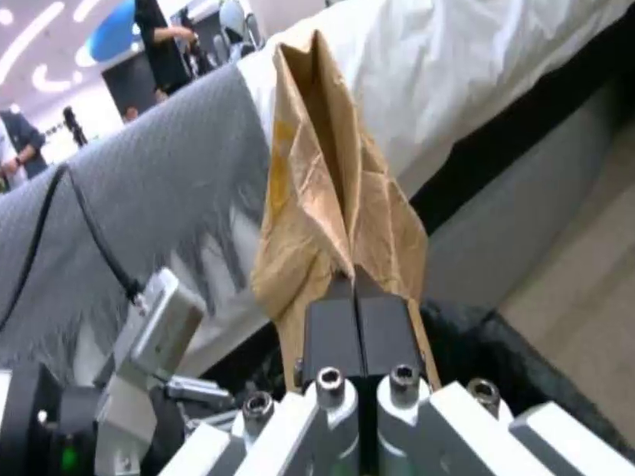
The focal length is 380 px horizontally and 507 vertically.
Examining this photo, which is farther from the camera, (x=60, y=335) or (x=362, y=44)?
(x=362, y=44)

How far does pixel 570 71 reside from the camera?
2.702 feet

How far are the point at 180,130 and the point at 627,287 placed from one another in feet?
2.62

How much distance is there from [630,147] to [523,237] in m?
0.49

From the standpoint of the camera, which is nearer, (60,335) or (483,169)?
(60,335)

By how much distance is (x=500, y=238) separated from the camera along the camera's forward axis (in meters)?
0.79

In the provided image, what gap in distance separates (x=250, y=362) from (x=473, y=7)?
59.8 cm

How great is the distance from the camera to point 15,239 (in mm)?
461

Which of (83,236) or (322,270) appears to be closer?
(322,270)

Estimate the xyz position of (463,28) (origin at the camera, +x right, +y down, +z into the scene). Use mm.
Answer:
(250, -269, 645)

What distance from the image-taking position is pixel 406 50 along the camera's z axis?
2.018 ft

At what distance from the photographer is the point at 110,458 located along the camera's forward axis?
21.4 cm

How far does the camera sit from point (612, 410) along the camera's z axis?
53.9cm

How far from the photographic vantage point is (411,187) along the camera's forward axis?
2.154 ft

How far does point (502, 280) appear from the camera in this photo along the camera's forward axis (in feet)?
2.63

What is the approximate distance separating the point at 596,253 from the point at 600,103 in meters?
0.35

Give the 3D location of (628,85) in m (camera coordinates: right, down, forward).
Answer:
(0.965, -0.355, 1.151)
